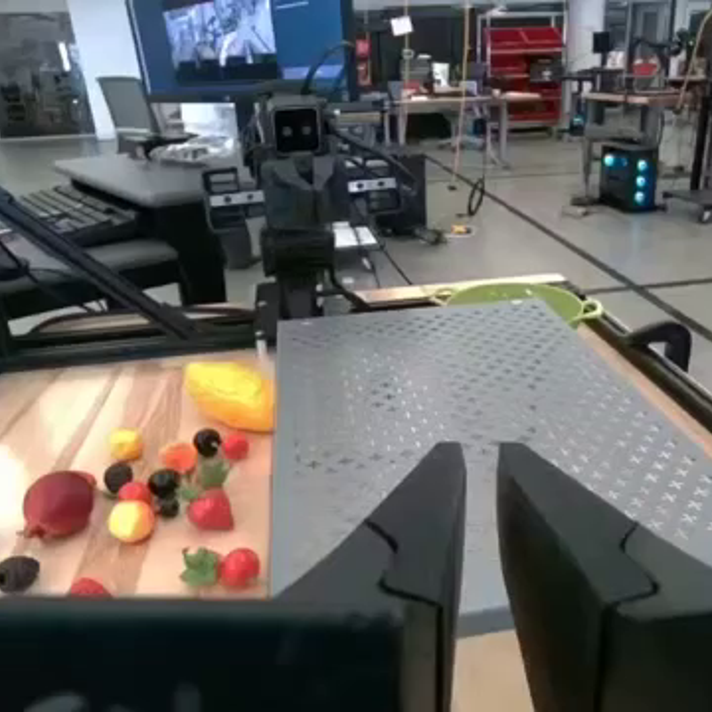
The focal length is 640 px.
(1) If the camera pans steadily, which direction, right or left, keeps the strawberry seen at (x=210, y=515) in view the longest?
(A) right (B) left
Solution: B
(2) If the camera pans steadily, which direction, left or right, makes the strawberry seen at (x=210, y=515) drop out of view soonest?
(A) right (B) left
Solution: A
